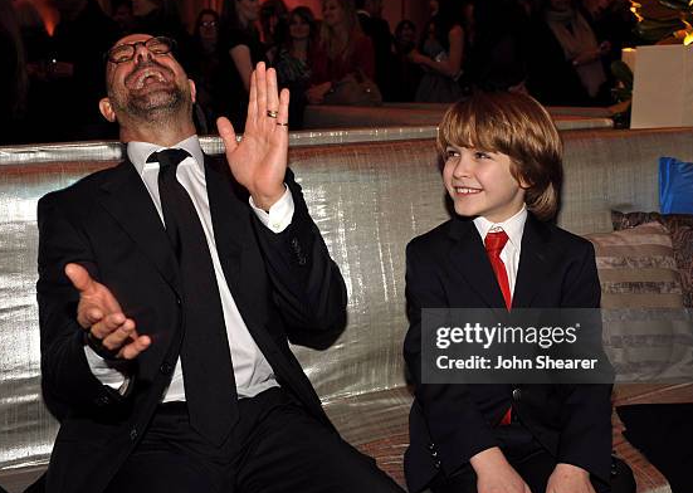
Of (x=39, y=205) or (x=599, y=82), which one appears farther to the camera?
(x=599, y=82)

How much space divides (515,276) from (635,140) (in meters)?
1.03

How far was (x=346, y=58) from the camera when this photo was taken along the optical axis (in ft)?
18.0

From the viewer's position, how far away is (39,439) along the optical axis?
211 cm

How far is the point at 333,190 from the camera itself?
2.37m

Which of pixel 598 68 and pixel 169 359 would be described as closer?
pixel 169 359

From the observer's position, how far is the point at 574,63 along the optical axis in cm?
582

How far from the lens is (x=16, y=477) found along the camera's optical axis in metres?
2.02

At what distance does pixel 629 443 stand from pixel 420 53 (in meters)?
5.15

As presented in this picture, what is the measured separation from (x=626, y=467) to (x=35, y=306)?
1.30 m

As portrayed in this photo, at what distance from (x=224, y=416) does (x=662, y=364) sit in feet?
4.16

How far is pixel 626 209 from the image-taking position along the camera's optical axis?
109 inches

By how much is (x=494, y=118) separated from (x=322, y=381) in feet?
2.66

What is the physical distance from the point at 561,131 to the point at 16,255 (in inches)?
63.1

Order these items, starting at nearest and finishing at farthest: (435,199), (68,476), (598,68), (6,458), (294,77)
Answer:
(68,476) → (6,458) → (435,199) → (294,77) → (598,68)

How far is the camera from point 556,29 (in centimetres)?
580

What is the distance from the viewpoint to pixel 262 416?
1.90m

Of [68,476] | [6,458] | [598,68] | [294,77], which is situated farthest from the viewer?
[598,68]

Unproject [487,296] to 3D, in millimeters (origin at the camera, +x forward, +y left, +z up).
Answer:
(1965, -289, -102)

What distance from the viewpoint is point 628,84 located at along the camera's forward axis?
3.74 meters

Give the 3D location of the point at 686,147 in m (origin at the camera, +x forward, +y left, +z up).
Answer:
(2.95, -1.05, 0.30)

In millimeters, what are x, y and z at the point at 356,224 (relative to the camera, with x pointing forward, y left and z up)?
(2391, -25, 55)

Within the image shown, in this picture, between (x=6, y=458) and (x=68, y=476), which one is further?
(x=6, y=458)
